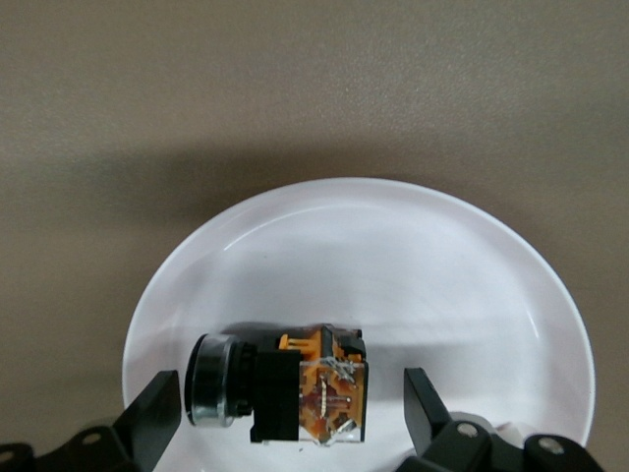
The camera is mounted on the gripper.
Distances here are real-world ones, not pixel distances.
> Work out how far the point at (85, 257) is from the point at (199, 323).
58 millimetres
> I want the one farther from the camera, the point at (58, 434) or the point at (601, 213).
the point at (58, 434)
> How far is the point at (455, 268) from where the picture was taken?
150 millimetres
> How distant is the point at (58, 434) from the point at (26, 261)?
90 millimetres
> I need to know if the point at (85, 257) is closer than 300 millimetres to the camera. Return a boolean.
true
